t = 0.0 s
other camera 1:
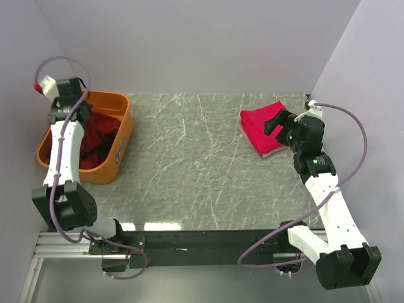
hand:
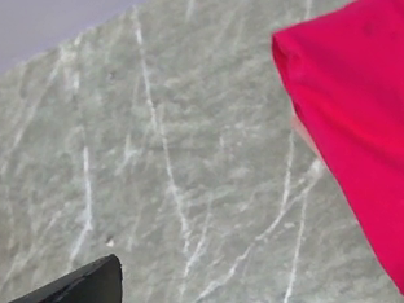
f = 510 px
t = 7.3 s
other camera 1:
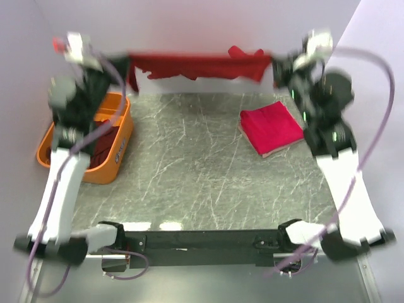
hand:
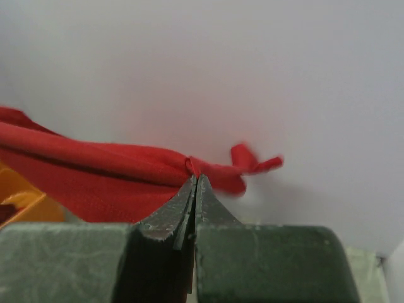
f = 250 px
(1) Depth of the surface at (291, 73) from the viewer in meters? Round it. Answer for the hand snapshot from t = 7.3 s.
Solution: 0.48 metres
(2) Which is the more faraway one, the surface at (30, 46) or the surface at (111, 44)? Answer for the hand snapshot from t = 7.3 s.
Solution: the surface at (30, 46)
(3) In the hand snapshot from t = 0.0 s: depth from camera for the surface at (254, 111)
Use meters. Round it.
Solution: 0.49 metres
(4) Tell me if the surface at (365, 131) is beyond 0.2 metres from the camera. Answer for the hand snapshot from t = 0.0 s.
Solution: yep
